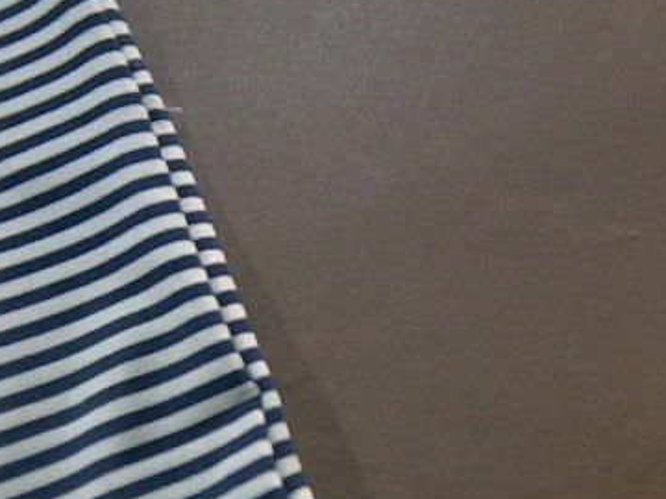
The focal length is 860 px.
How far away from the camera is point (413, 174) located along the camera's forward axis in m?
0.18

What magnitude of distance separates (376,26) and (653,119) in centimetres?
6.2

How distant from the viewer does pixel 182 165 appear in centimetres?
17.8

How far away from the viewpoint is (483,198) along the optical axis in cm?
17.7

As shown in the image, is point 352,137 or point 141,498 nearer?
point 141,498

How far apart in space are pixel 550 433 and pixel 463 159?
0.193 feet

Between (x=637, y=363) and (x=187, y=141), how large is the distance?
103 mm

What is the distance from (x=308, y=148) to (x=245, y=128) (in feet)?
0.05

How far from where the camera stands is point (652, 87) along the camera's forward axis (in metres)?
0.18

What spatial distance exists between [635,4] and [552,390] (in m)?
0.09

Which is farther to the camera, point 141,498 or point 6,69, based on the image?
point 6,69

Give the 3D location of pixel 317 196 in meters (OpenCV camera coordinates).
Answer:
(-0.003, -0.011, 0.180)

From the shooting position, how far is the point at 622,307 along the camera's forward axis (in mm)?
169

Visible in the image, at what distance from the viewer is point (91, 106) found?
18.1 centimetres

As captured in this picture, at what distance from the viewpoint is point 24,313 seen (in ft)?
0.56

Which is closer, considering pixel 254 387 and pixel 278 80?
pixel 254 387

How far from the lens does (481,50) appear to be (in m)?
0.19

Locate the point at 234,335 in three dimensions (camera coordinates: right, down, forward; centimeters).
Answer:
(-1.9, 1.7, 16.4)

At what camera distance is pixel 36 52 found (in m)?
0.19

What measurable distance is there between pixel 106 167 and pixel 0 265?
0.095ft

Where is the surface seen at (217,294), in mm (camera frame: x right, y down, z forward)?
(-23, 9, 167)
